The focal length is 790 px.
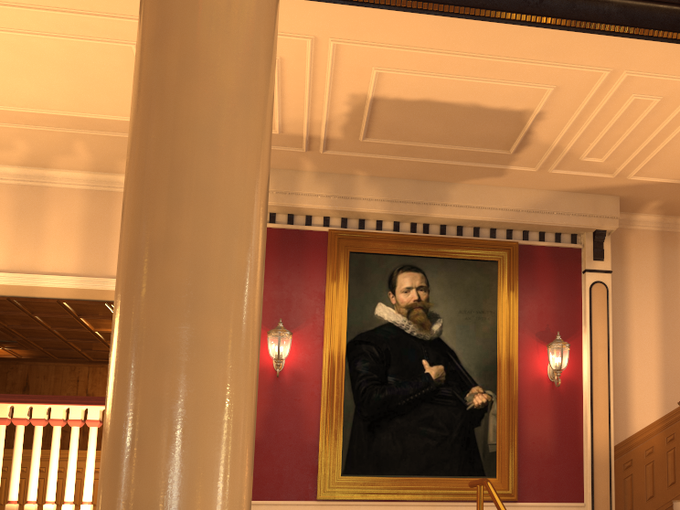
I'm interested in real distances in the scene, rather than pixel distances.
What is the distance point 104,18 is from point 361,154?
328cm

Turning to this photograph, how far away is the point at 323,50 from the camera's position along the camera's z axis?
7.78m

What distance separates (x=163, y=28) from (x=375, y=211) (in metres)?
8.25

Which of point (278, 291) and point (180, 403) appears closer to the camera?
point (180, 403)

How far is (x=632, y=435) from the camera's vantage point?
10.2 meters

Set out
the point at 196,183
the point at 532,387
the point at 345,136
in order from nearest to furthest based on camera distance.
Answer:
1. the point at 196,183
2. the point at 345,136
3. the point at 532,387

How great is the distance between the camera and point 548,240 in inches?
424

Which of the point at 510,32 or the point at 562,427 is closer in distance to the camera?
the point at 510,32

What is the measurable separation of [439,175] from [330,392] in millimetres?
3044

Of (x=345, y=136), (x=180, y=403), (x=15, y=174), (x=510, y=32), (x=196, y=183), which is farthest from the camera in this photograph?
(x=15, y=174)

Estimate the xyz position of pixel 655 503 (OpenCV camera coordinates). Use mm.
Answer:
(4263, 3289, 9922)

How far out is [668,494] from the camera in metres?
9.97

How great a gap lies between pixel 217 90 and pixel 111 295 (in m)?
9.04

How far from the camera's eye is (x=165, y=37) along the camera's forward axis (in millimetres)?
2091

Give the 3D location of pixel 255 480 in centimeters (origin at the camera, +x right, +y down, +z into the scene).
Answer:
(-100, 272, 954)

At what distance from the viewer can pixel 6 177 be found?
10737mm

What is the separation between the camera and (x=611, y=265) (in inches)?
430

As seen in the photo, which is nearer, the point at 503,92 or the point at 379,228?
the point at 503,92

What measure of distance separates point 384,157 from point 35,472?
213 inches

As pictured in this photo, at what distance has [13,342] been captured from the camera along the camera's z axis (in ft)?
44.9

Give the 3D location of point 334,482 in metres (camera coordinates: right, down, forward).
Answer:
(-0.05, 2.77, 9.53)

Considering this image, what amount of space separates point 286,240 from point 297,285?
0.60 m

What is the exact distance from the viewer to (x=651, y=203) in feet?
35.2
